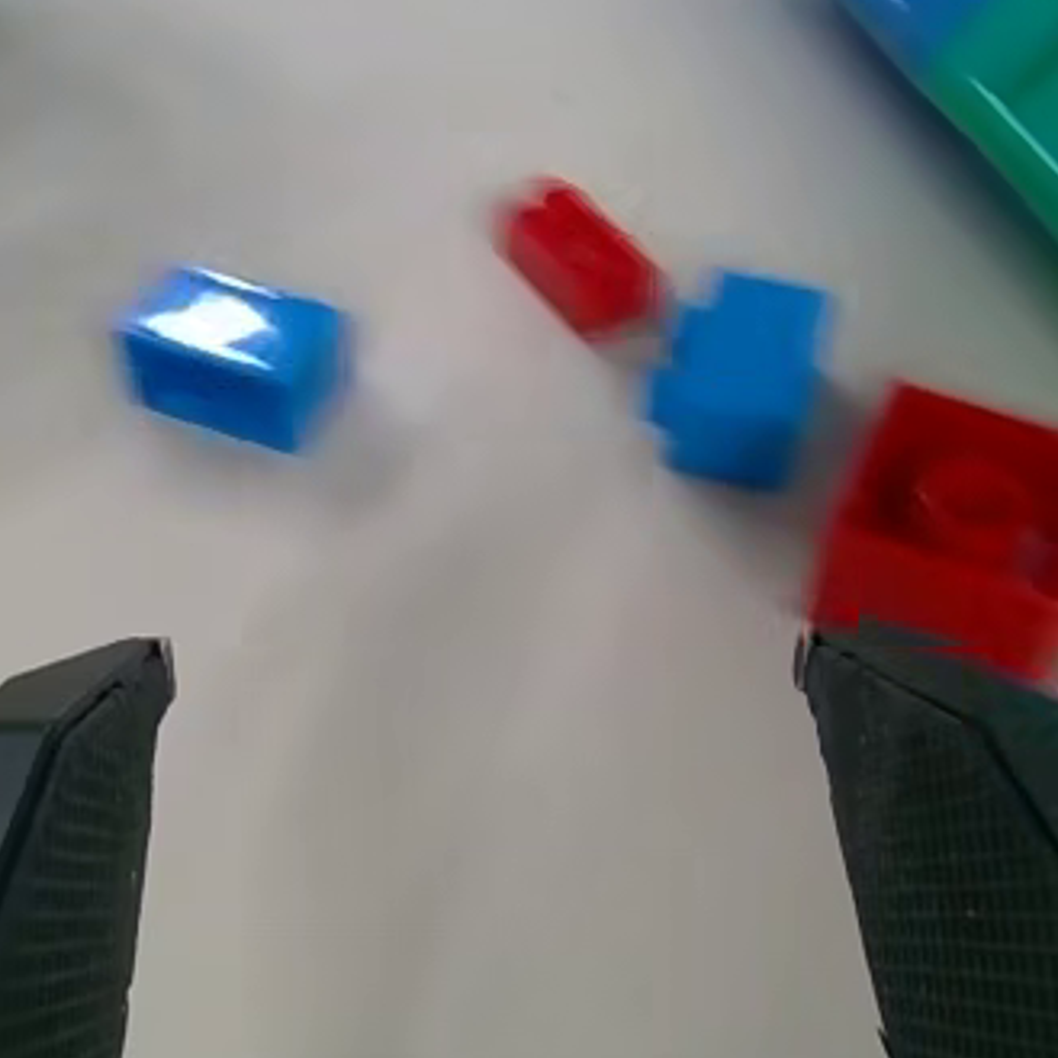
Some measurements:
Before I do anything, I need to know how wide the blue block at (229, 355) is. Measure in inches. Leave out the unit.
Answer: 1.0
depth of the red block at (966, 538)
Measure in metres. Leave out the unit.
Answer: 0.170
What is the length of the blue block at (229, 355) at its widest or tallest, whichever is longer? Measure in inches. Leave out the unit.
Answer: 1.5
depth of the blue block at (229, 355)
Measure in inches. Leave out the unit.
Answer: 8.0
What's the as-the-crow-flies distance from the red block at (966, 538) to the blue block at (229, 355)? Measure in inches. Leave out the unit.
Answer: 4.5
